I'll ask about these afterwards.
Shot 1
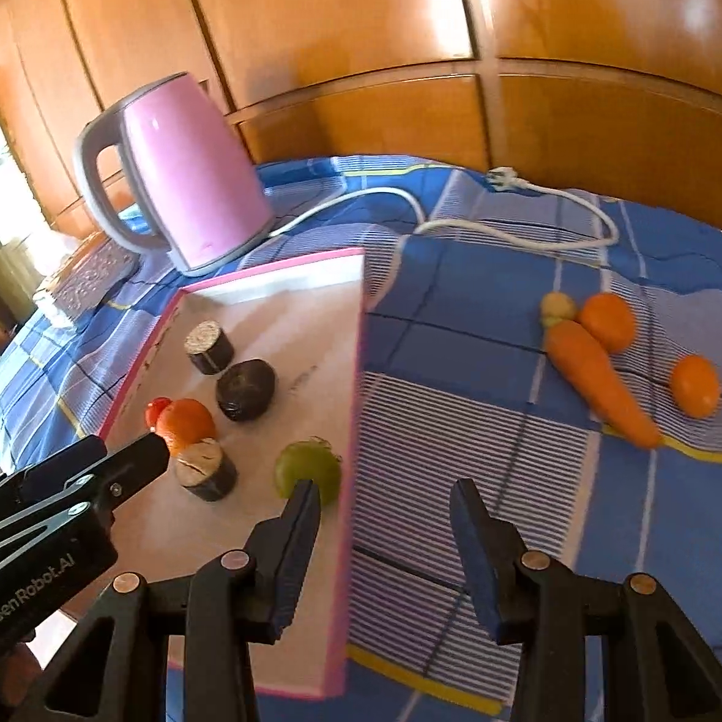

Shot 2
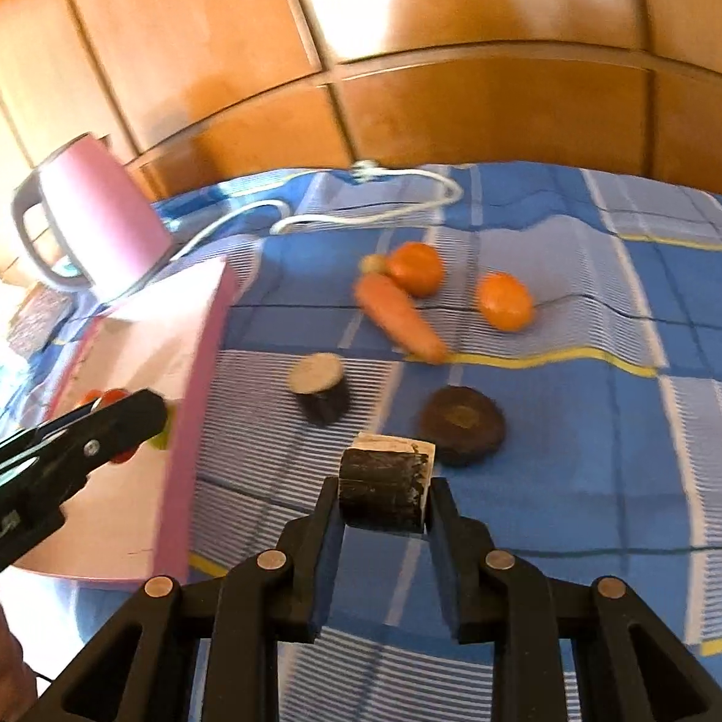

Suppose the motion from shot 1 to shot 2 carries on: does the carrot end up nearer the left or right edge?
left
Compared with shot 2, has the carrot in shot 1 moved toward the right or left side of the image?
right
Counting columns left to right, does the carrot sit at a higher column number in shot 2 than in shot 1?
no
